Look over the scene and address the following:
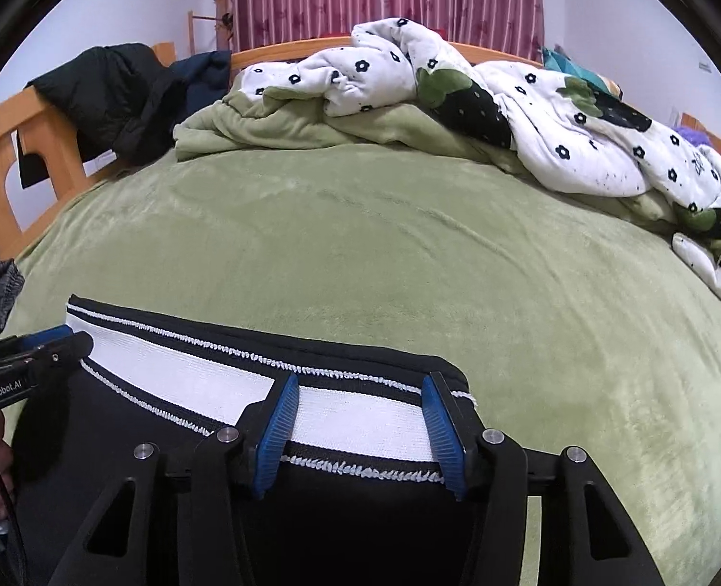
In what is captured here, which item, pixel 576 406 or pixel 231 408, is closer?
pixel 231 408

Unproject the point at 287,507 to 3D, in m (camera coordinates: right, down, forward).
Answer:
(-0.028, 0.082, 0.089)

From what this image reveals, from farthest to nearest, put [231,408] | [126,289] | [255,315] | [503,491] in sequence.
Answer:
[126,289], [255,315], [231,408], [503,491]

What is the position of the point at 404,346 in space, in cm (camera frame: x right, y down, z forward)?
(3.0, 3.5, 19.3)

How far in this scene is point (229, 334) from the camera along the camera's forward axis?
137 mm

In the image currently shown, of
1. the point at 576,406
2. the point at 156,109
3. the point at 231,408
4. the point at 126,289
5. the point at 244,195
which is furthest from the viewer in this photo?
the point at 156,109

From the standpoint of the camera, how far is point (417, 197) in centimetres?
34.4

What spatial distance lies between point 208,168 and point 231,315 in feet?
1.400

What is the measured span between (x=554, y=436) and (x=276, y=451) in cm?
16.3

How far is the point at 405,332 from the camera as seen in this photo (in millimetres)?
201

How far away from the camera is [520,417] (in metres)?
0.151

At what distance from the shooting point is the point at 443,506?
86 millimetres

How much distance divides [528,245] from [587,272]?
77 mm

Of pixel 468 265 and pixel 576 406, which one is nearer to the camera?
pixel 576 406

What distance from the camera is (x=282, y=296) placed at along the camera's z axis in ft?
0.744

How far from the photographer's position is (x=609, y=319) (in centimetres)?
20.4

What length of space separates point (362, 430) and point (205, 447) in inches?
2.21

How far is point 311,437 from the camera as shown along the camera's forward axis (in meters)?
0.098

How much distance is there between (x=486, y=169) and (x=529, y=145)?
0.090 meters

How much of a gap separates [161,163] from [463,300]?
2.571 feet

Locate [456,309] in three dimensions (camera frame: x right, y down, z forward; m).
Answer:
(0.073, 0.012, 0.215)

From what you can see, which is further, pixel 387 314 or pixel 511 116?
pixel 511 116

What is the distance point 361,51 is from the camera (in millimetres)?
405
